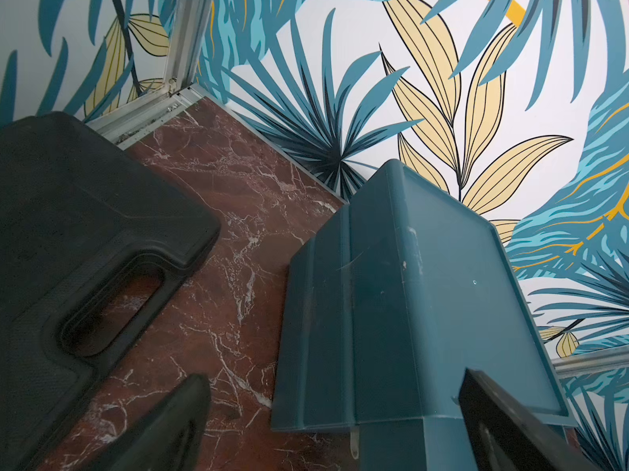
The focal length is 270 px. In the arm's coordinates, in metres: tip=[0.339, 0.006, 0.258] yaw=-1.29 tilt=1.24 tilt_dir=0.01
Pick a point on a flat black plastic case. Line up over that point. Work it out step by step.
Flat black plastic case: pixel (58, 221)
Spot straight below the gripper: (195, 425)
Offset right in the picture ~ -0.144 m
Offset up in the picture ~ 0.123 m
Picture right, in the arm's axes = (cos(yaw), sin(yaw)) = (cos(-1.29), sin(-1.29)) = (0.277, -0.961)
Picture up, in the arm's axes = (-sin(yaw), cos(yaw)) = (0.961, 0.277)
Move = offset right * picture right + offset up * picture up = -0.144 * (0.277, -0.961) + 0.123 * (0.961, 0.277) = (0.078, 0.172) m
New position = tip + move = (0.339, 0.006) + (0.078, 0.172) = (0.417, 0.178) m
Distance to move = sqrt(0.078**2 + 0.172**2) = 0.189 m
Lined up already (within 0.02 m)? 0.189 >= 0.02, so no
